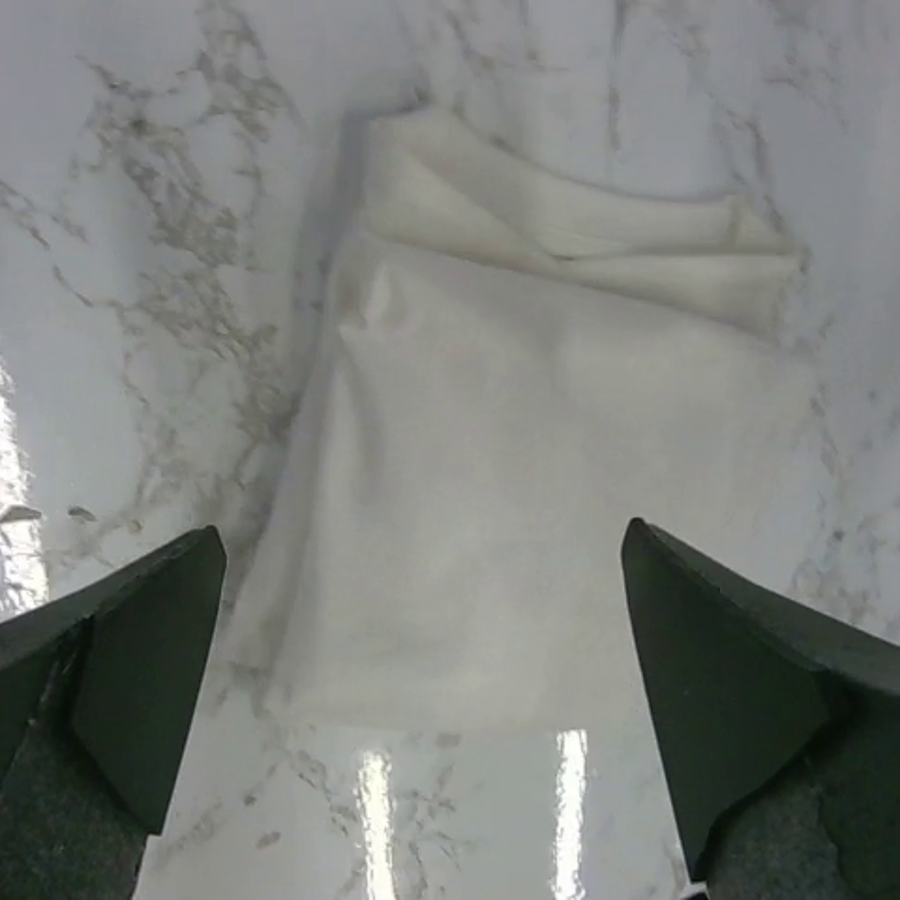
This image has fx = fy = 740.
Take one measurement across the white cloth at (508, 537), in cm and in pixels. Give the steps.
Actual size ≈ 23.1 cm
Edges: (451, 729), (612, 198)
Apparent size = √((612 − 451)² + (729 − 198)²) = 555 px
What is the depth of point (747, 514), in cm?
35.8
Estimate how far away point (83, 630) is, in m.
0.092
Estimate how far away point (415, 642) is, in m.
0.277
